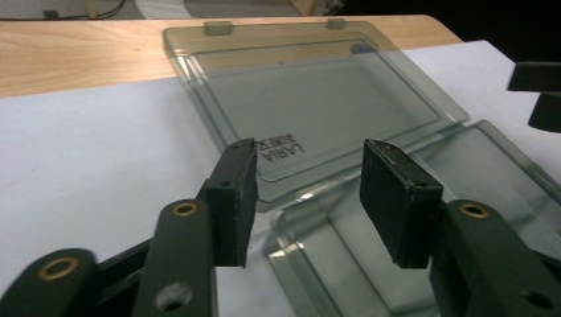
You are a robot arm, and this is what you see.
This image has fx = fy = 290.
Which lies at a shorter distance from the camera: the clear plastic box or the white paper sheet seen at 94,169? white paper sheet
